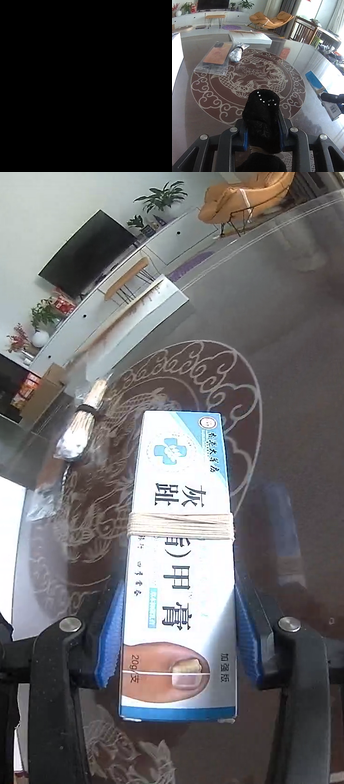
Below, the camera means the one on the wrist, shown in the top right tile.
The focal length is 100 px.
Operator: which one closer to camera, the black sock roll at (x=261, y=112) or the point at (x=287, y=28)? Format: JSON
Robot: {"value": "black sock roll at (x=261, y=112)"}
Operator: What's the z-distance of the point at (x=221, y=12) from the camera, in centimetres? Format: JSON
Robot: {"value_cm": 219.2}
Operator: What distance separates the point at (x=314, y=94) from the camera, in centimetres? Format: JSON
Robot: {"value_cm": 29.5}
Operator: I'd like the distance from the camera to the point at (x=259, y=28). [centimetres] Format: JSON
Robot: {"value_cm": 238.0}
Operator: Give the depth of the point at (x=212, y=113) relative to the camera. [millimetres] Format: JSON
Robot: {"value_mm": 184}
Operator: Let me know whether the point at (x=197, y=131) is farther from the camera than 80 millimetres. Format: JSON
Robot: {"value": true}
